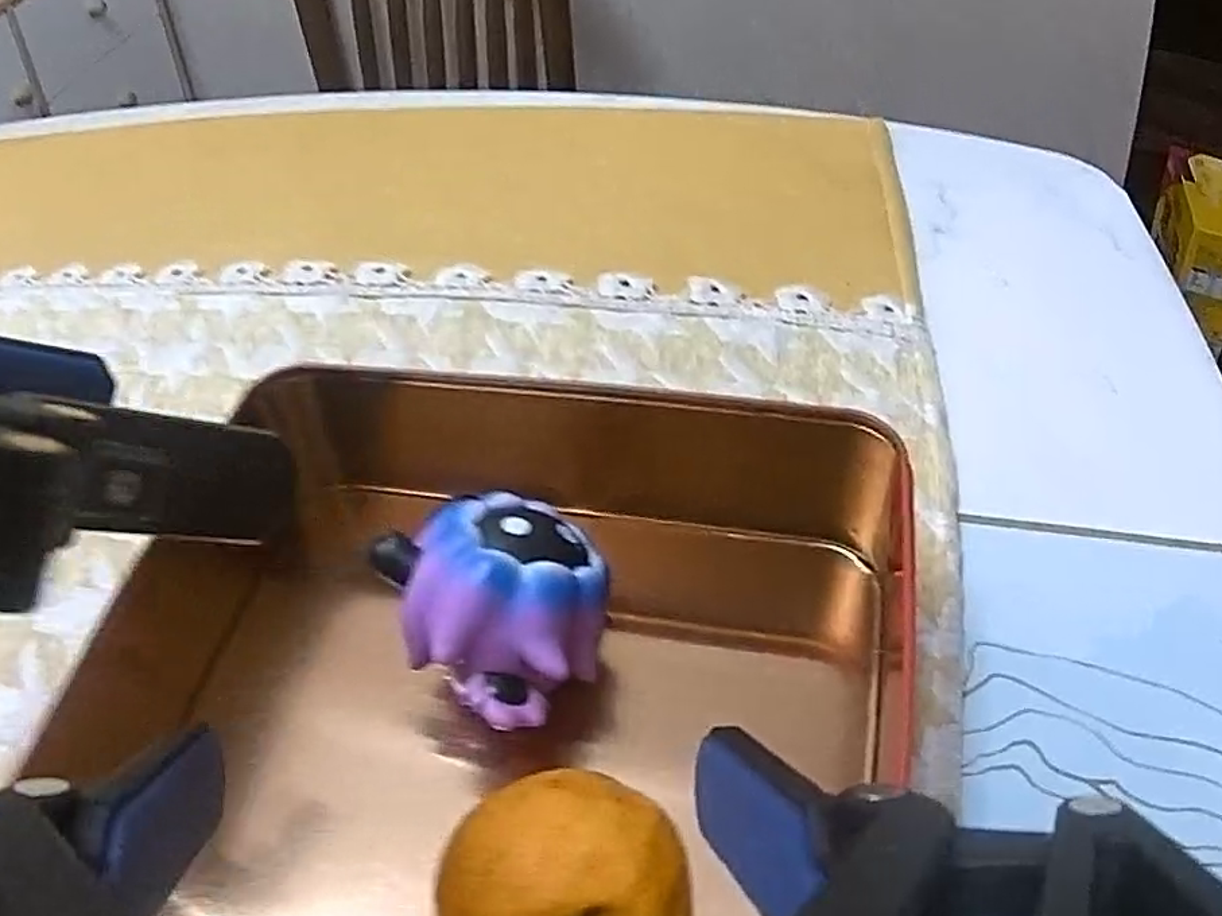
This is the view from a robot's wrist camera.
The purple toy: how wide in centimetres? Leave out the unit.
5.3
